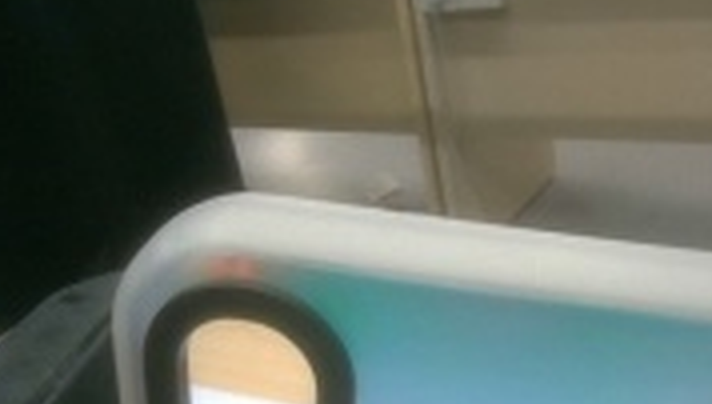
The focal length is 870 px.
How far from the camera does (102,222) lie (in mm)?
1624

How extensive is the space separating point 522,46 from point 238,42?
2.249ft

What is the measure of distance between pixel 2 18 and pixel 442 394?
158.6cm

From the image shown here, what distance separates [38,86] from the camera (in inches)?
60.42

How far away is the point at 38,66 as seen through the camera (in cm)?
151.5

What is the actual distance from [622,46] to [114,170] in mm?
956

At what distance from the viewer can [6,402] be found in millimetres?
75

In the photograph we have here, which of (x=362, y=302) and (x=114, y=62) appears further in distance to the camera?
(x=114, y=62)

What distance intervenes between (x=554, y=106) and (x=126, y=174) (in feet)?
2.719

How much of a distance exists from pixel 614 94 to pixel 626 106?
32 mm

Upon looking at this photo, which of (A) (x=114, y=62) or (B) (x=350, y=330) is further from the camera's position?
(A) (x=114, y=62)

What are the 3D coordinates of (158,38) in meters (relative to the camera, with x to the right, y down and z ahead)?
(-0.328, -0.272, 1.498)

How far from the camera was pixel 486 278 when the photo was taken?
6.9 centimetres

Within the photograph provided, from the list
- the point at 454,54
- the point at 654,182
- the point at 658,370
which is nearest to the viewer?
the point at 658,370

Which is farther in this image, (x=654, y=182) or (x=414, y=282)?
(x=654, y=182)

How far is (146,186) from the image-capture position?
5.371 feet

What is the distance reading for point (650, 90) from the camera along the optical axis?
62.52 inches

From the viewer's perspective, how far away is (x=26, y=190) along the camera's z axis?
5.190ft

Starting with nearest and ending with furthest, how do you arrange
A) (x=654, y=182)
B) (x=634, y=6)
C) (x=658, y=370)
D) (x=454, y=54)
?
1. (x=658, y=370)
2. (x=634, y=6)
3. (x=454, y=54)
4. (x=654, y=182)

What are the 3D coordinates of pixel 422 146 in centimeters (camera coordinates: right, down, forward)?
(14.5, -11.9, 188.5)

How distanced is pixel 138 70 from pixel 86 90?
0.360ft

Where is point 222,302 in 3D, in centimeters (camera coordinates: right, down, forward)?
(-1.1, 0.8, 7.3)

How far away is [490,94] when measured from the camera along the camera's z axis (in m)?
1.773
